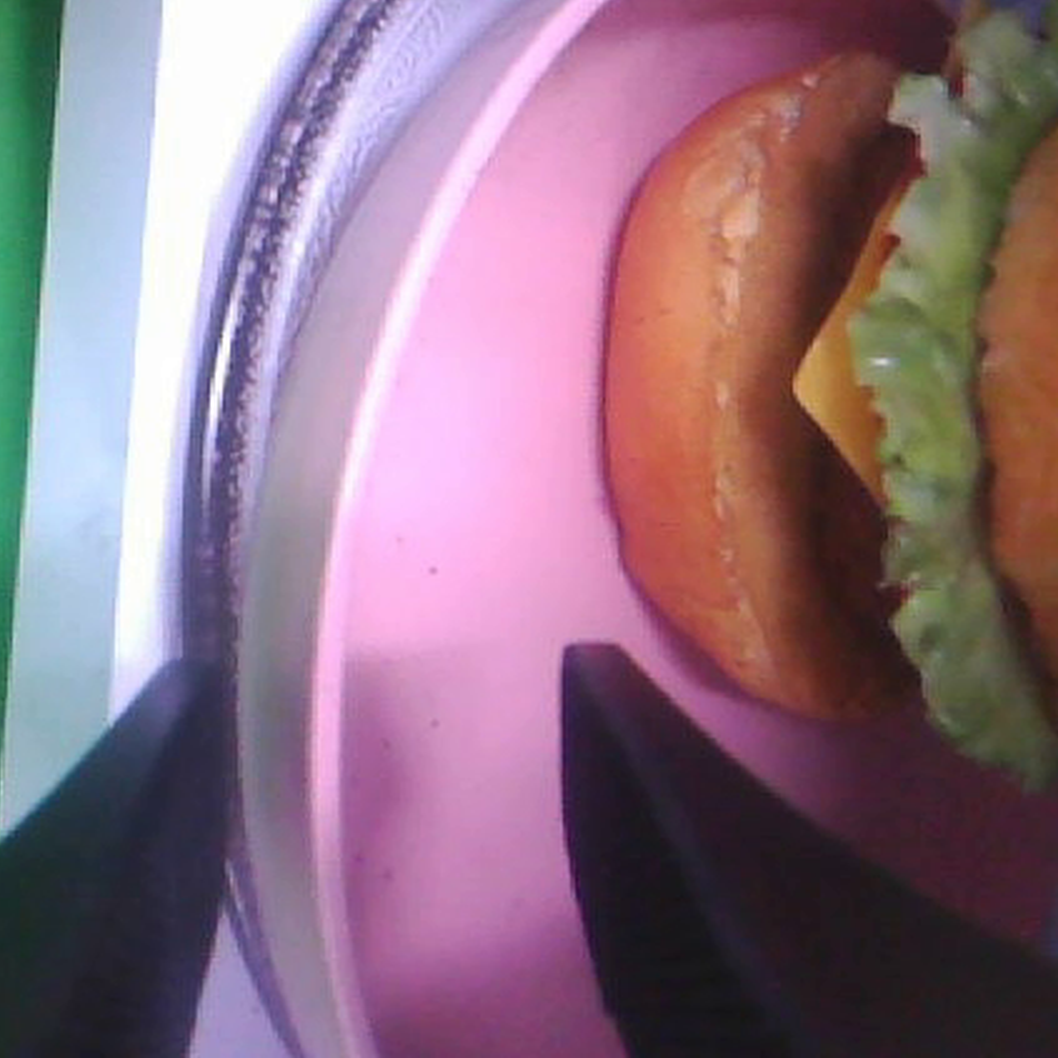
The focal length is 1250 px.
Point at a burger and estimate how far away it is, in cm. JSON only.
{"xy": [909, 358], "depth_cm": 15.7}
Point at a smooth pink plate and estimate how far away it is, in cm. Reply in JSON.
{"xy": [458, 483], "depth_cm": 17.9}
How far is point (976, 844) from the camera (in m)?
0.25
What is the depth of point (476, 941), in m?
0.18
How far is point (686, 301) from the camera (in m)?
0.18
